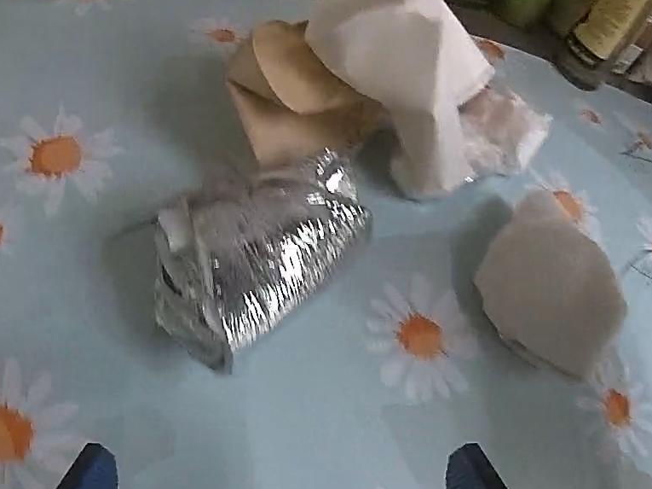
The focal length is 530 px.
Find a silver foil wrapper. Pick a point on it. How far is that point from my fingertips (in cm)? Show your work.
Where the fingertips would meet: pixel (284, 454), depth ≈ 13.1 cm
Silver foil wrapper: pixel (247, 249), depth ≈ 17.4 cm
Ahead = object depth − fingertip depth = 17.4 − 13.1 = 4.3 cm
Right of the fingertips ≈ -1.2 cm
Down from the fingertips ≈ -5.7 cm
Total distance = √(ahead² + right² + down²) = √(4.3² + (-1.2)² + (-5.7)²) = 7.2 cm
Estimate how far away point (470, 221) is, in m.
0.278
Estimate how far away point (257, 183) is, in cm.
19.0
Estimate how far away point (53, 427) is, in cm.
18.6
